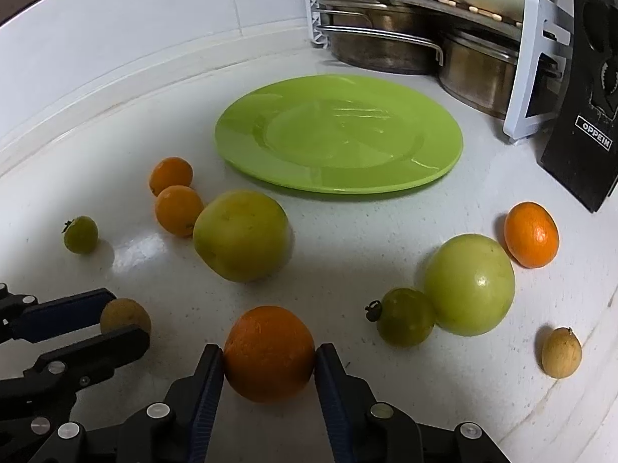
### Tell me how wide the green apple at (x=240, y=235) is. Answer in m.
0.047 m

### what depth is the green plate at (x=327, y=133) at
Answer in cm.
25.1 cm

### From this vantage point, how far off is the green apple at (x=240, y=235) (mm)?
141 mm

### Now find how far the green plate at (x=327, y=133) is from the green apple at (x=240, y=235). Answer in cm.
16.4 cm

